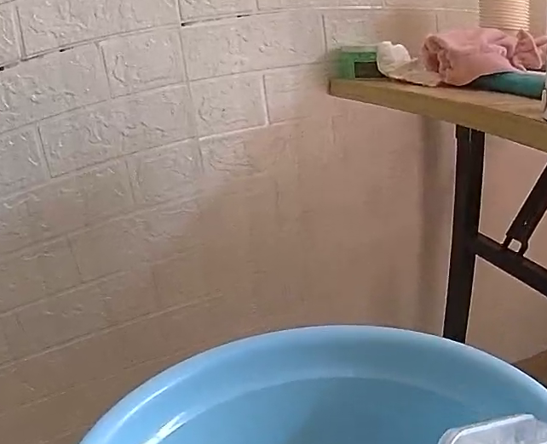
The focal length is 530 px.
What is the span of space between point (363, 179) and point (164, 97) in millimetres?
325

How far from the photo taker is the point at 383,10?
72.4cm

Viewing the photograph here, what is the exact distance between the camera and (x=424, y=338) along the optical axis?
0.288 meters

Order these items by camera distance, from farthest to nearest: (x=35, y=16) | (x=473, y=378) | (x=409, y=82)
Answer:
1. (x=409, y=82)
2. (x=35, y=16)
3. (x=473, y=378)

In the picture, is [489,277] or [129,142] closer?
[129,142]

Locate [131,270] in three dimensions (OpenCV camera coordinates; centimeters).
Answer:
(-19.2, 6.0, 69.3)

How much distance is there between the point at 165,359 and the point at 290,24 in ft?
1.689

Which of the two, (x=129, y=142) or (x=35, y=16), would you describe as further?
(x=129, y=142)

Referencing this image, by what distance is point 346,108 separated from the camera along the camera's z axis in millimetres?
750

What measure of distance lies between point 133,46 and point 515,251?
0.573m

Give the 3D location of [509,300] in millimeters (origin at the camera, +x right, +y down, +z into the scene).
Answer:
(501, 145, 1023)

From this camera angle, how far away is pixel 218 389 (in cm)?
29.0

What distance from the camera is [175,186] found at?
2.254 feet

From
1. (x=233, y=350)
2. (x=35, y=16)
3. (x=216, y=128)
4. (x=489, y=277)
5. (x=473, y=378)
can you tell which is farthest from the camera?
(x=489, y=277)

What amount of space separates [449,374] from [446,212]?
25.57 inches

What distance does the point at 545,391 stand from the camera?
229mm

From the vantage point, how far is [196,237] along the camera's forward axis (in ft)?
2.359

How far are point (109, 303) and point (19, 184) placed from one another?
21.0cm

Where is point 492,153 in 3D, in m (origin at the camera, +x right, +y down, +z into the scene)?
(0.366, -0.134, 0.841)

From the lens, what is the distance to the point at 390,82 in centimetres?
64.6

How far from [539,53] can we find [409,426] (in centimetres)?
52.2

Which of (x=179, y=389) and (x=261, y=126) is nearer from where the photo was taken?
(x=179, y=389)

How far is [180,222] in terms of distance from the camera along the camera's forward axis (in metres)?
0.703
